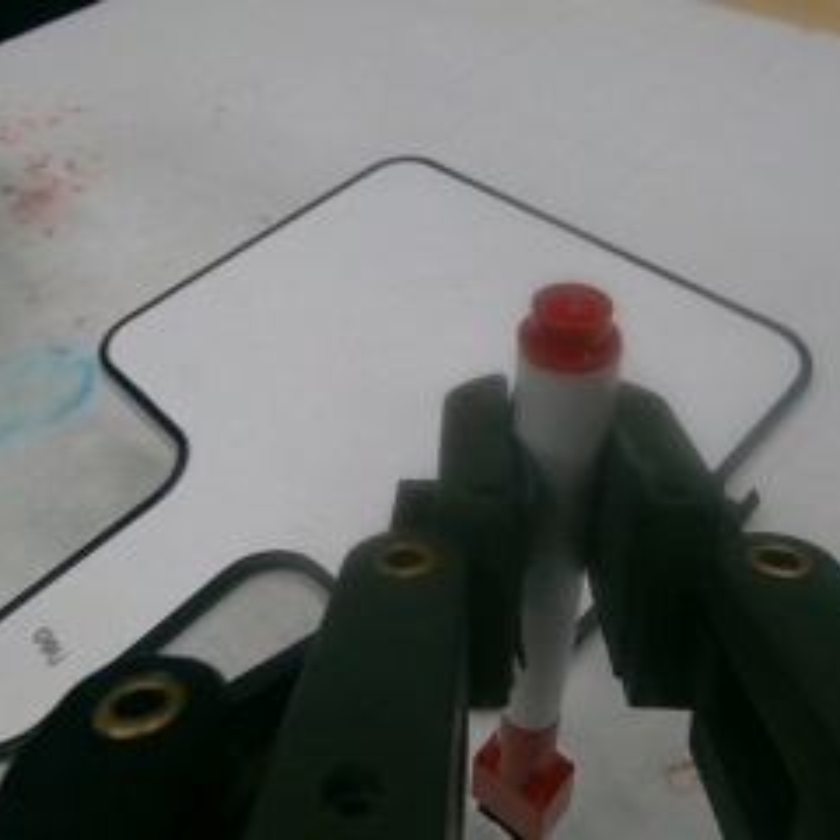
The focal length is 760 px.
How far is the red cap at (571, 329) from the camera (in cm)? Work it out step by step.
True size: about 1.1 cm
Endpoints: (519, 329), (617, 329)
Size in the image = 617 - 519 = 98 px
Distance = focal length * true size / size in the image = 760 * 1.1 / 98 = 8.5 cm
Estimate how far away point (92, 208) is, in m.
0.34
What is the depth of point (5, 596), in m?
0.22
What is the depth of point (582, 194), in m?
0.31
